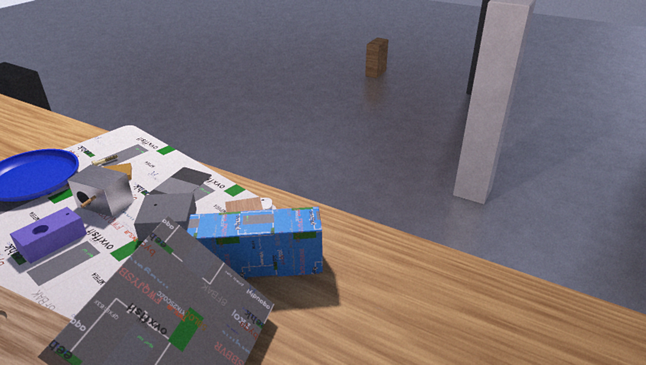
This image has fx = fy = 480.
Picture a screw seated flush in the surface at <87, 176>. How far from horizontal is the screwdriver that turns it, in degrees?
90 degrees
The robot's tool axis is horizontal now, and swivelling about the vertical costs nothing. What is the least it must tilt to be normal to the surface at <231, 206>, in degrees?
90 degrees
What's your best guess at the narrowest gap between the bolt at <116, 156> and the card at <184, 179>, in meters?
0.107 metres
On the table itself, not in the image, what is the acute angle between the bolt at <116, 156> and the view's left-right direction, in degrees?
43 degrees
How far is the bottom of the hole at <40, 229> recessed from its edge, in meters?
0.008 metres
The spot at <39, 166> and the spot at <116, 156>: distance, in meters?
0.111 metres
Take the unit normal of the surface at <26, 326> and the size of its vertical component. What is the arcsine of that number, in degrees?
90 degrees
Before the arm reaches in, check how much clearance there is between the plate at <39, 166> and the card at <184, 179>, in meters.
0.115 metres
